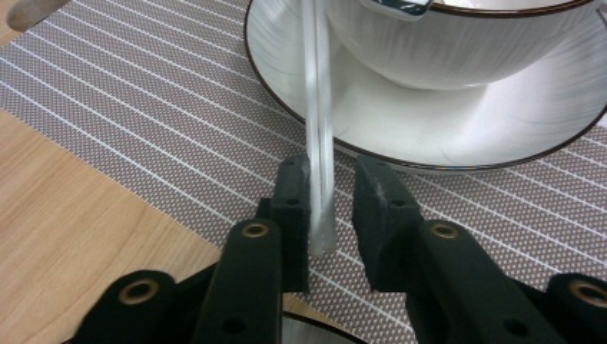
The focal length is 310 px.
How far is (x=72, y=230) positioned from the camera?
142mm

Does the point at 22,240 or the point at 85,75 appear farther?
the point at 85,75

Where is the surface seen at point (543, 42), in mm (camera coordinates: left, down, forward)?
(-83, -45, 106)

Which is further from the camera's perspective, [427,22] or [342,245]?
[342,245]

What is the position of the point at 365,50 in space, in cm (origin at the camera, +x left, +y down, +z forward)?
(-2.6, -5.0, 12.8)

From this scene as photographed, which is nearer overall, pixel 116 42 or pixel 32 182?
pixel 32 182

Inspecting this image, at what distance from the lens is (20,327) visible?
0.405ft

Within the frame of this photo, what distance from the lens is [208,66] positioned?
189 mm

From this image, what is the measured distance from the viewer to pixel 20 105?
179 mm

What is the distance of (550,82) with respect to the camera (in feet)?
0.514

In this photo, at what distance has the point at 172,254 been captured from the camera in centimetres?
13.5

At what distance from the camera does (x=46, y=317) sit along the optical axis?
0.125 meters

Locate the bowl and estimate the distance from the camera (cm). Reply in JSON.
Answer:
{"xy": [457, 43], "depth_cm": 10.3}

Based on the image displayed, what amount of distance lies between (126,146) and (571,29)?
7.78 inches

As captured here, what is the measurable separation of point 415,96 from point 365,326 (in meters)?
0.113

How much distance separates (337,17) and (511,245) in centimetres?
12.2

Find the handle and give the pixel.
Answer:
(319, 129)

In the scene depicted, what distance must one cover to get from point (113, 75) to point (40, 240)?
4.01 inches

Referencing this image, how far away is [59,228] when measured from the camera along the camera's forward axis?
5.62 inches
